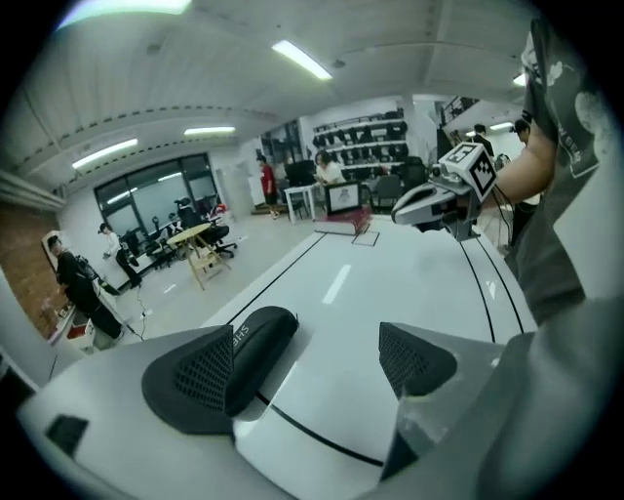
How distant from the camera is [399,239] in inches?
15.95

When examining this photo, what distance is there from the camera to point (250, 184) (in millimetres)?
4677

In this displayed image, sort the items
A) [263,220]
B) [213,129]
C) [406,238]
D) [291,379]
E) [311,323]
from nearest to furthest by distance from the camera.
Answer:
[291,379]
[311,323]
[406,238]
[213,129]
[263,220]

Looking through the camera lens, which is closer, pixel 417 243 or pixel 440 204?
pixel 440 204

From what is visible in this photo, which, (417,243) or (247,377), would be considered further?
(417,243)

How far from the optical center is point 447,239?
358mm

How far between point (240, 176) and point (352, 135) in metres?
3.642

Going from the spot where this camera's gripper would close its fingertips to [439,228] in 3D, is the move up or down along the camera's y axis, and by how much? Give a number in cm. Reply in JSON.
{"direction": "up", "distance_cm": 9.7}

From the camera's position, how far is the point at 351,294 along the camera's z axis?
267 mm

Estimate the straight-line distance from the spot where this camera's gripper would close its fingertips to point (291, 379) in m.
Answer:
0.129

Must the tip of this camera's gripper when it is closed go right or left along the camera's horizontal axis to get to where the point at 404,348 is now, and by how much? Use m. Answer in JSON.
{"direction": "right", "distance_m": 0.042}

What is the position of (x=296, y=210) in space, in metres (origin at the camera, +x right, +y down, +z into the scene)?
(-0.359, -1.052, 3.752)

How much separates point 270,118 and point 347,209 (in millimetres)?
4532

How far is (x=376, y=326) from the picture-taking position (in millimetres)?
201

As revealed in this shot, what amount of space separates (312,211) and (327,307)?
8.917ft

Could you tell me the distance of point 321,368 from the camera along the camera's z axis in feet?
0.537

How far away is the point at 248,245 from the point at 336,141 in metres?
2.770

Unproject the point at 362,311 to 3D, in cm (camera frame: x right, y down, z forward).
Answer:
(8.8, 10.3, 23.2)

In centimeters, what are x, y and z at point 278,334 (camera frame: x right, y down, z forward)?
(-4.1, 10.8, 17.2)

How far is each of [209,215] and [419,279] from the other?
5.428 metres

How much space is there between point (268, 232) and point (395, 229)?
2820 mm

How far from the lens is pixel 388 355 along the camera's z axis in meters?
0.071

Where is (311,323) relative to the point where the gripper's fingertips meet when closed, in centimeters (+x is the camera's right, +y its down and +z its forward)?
(-0.7, 6.7, 11.8)

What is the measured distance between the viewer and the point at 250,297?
0.302 meters

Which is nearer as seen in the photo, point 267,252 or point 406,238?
point 406,238

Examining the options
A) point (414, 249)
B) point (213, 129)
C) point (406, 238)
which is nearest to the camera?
point (414, 249)

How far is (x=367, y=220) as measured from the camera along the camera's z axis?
0.557 metres
